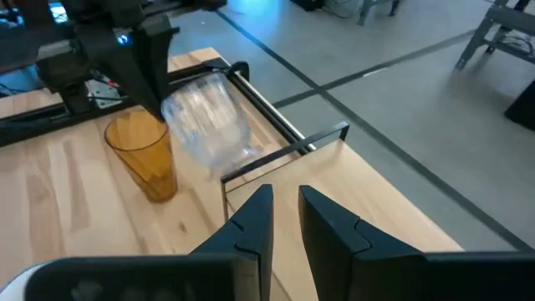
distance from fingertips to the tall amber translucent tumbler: 40.3cm
